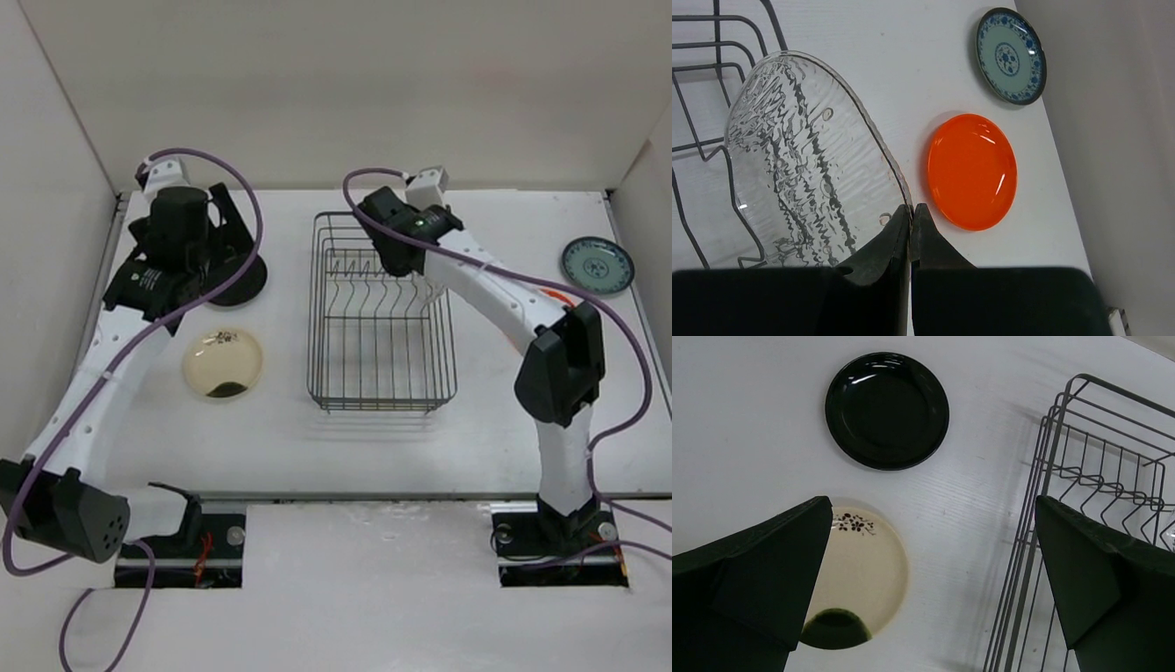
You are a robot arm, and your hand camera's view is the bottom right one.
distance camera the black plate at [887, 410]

431 mm

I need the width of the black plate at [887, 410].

153 mm

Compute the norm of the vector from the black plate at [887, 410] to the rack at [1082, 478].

290 mm

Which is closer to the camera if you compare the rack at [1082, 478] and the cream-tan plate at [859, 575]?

The cream-tan plate

